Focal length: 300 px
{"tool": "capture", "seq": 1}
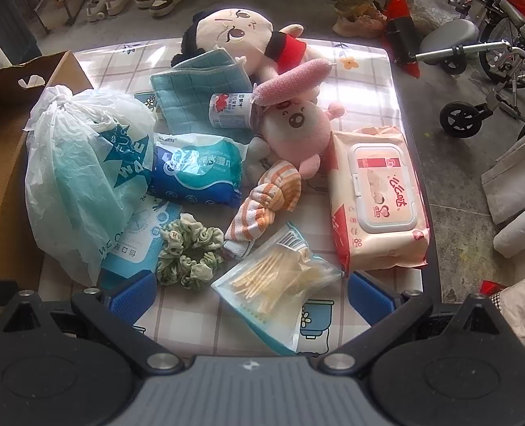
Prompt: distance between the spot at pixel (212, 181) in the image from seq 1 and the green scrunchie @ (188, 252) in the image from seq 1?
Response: Taking depth into account, the spot at pixel (212, 181) in the image from seq 1 and the green scrunchie @ (188, 252) in the image from seq 1 are 88 millimetres apart.

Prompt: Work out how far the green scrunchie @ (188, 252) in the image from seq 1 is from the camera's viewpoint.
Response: Relative to the camera, the green scrunchie @ (188, 252) in the image from seq 1 sits at a depth of 340 millimetres.

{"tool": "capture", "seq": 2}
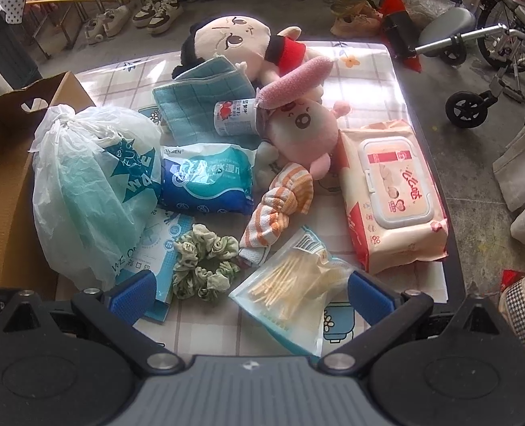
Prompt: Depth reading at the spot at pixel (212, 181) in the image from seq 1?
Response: Seen from the camera, the spot at pixel (212, 181) in the image from seq 1 lies at a depth of 355 millimetres.

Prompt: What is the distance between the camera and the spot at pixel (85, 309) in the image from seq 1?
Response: From where the picture was taken, the spot at pixel (85, 309) in the image from seq 1 is about 80 millimetres away.

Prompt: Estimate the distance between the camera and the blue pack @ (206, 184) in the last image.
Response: The blue pack @ (206, 184) in the last image is at a depth of 354 millimetres.

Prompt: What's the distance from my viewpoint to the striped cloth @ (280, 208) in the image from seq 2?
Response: The range from the camera to the striped cloth @ (280, 208) in the image from seq 2 is 321 millimetres.

